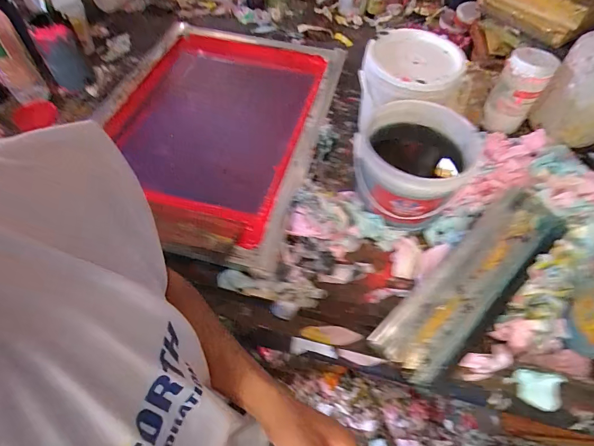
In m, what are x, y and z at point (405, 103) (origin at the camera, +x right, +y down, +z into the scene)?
(0.204, -0.224, 0.674)

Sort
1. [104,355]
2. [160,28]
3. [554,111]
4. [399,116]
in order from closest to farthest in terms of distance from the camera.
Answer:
[104,355], [399,116], [554,111], [160,28]

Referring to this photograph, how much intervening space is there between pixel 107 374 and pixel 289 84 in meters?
0.94

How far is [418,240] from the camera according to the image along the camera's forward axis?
2.306ft

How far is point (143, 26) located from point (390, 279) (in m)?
1.04

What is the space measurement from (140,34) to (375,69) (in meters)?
0.77

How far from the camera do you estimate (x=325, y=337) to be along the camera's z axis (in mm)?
598

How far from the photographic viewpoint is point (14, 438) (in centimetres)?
17.5

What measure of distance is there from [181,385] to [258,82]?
907 mm

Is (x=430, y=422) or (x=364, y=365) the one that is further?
(x=430, y=422)

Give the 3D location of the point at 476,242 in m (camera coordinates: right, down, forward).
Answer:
(0.307, 0.034, 0.615)

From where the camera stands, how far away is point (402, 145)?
71.4 centimetres

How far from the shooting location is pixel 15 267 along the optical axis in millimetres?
191

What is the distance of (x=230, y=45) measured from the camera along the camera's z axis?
3.344 feet

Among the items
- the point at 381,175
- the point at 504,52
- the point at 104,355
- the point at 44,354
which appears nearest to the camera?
the point at 44,354

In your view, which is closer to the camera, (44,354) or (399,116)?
(44,354)

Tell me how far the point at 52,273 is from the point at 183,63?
0.97m

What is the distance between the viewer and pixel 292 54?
1017 mm

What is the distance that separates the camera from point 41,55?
83.8 cm

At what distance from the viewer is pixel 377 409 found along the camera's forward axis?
1.36m

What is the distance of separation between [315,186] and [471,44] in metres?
0.72

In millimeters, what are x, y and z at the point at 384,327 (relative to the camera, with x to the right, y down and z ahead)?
(134, 160, 553)

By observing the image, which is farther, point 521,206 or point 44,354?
point 521,206
